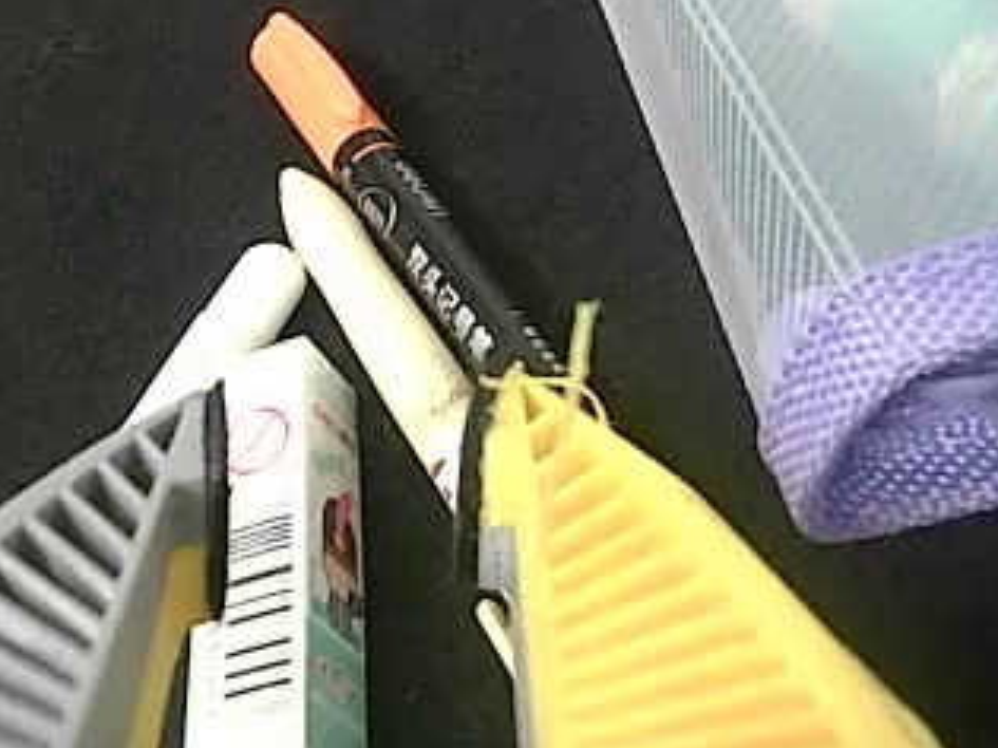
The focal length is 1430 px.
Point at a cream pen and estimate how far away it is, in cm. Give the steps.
Position in the image: (362, 299)
Edge pixels: (352, 349), (419, 307)
Size in pixels = √((419 − 352)² + (349 − 307)²) = 79 px
Physical size ≈ 1.1 cm
Distance from the camera = focal length × physical size / size in pixels = 1430 × 1.1 / 79 = 19.9 cm
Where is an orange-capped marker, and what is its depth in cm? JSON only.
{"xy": [403, 217], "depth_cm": 20.9}
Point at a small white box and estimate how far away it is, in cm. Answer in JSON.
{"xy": [274, 641], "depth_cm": 16.9}
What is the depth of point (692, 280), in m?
0.20
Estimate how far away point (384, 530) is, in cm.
19.0
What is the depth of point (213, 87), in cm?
28.1
